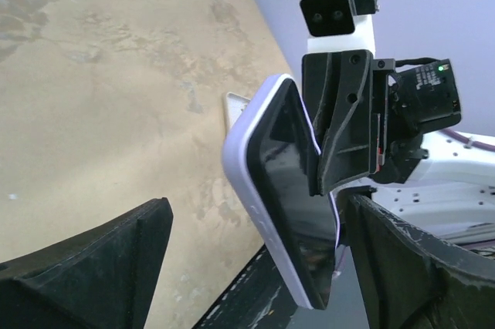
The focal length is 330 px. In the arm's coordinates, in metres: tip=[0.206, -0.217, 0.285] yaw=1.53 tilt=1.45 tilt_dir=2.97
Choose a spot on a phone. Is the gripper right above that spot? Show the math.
Phone: pixel (270, 151)
Where the gripper would land: (254, 205)
Offset right in the picture ≈ 0.000 m
Offset up in the picture ≈ 0.024 m
Picture right, in the arm's axes = (cos(yaw), sin(yaw)) = (cos(1.53), sin(1.53)) = (0.041, 0.999)
Picture up, in the arm's axes = (-sin(yaw), cos(yaw)) = (-0.999, 0.041)
Move = offset right · picture right + offset up · picture up = 0.000 · (0.041, 0.999) + 0.024 · (-0.999, 0.041) = (-0.024, 0.001) m
Goal = tip + move = (0.206, -0.217) + (-0.024, 0.001) = (0.182, -0.216) m
Length of the move = √((-0.024)² + 0.001²) = 0.024 m
Lined up (within 0.02 m)? 0.024 ≥ 0.02, so no
